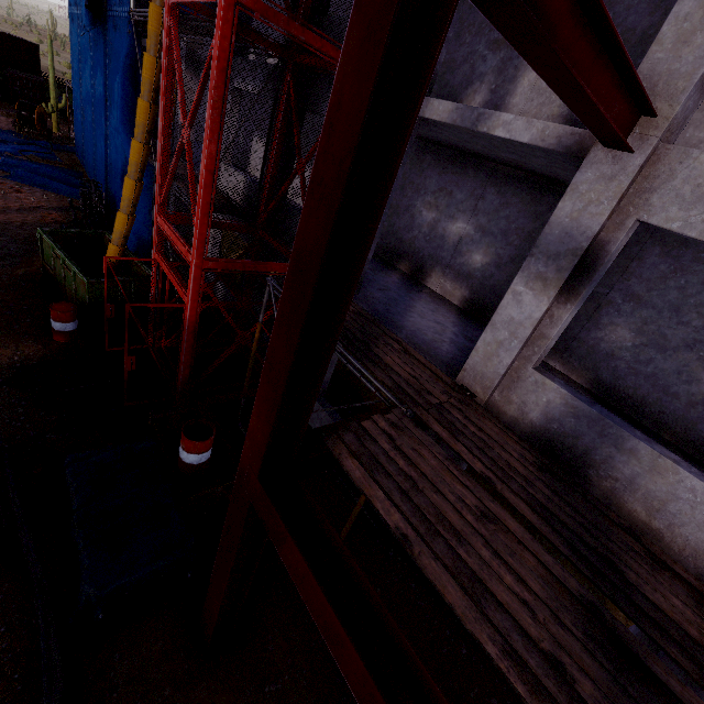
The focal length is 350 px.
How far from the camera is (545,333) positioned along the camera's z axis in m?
5.02

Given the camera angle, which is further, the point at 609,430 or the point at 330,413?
the point at 330,413

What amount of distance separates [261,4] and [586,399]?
7302mm

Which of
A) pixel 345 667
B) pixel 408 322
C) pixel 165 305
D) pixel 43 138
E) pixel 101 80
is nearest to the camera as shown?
pixel 345 667

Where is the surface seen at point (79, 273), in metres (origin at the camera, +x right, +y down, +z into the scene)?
(-7.14, -2.06, 9.23)

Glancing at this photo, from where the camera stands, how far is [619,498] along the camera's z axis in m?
4.55

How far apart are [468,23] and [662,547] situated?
483 inches

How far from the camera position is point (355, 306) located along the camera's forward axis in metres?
7.09

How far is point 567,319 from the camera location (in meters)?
4.87

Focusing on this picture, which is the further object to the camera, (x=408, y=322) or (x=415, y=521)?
(x=408, y=322)

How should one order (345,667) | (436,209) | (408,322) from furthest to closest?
1. (436,209)
2. (408,322)
3. (345,667)

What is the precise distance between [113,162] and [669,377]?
21436 mm

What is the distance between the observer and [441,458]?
4.05m

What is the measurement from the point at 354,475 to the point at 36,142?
105 ft

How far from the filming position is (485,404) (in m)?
5.76

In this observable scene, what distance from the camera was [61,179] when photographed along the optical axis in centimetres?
1927

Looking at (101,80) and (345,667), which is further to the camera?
(101,80)

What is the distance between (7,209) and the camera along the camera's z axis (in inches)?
575

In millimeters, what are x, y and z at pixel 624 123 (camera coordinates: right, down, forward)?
(2923, -2451, 3779)

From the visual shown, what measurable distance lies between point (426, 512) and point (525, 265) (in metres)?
3.64

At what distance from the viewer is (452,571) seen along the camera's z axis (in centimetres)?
290

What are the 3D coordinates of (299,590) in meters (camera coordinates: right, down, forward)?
(-0.41, 1.88, 2.78)

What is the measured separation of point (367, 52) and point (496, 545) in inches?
151
